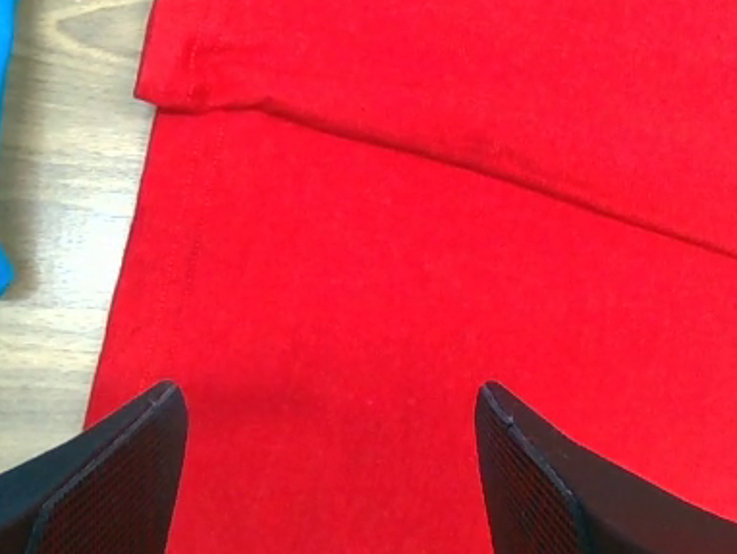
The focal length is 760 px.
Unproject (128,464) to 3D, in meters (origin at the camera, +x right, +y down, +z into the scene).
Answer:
(-0.036, 0.028, 0.111)

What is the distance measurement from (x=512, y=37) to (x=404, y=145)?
5.0 cm

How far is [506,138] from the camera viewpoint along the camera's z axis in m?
0.244

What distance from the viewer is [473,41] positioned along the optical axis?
0.246m

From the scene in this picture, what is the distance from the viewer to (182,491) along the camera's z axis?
0.234 m

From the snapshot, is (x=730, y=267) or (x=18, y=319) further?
(x=730, y=267)

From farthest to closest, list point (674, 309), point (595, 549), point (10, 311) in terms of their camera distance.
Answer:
point (674, 309) → point (10, 311) → point (595, 549)

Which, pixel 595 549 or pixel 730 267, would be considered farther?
pixel 730 267

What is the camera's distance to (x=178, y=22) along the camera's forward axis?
233mm

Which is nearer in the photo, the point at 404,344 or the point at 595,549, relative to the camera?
the point at 595,549

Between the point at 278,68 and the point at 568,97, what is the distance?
0.094 metres

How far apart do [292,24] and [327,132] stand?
0.035 metres

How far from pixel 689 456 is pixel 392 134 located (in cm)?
14.6

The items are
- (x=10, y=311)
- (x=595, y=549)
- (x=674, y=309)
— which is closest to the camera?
(x=595, y=549)

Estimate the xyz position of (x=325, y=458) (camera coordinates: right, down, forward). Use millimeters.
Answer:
(-14, 58, 239)

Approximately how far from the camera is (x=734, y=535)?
7.5 centimetres

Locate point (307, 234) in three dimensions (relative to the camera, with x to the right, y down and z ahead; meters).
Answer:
(-0.020, -0.013, 0.242)

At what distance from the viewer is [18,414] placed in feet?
0.758

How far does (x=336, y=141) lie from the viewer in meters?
0.245

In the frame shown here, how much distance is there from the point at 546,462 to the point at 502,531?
0.027 metres

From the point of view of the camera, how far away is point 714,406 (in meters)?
0.253

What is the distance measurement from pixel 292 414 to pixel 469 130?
0.349ft

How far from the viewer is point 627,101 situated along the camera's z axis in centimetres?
25.0
